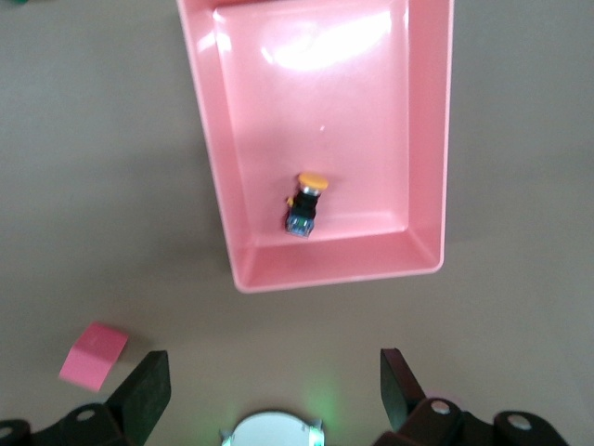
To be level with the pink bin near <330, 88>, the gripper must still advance 29.1 centimetres.
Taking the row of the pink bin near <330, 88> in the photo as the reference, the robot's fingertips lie below it.
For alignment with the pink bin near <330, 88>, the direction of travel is right.
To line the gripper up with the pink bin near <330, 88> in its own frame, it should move 5.2 centimetres right and 19.1 centimetres up.
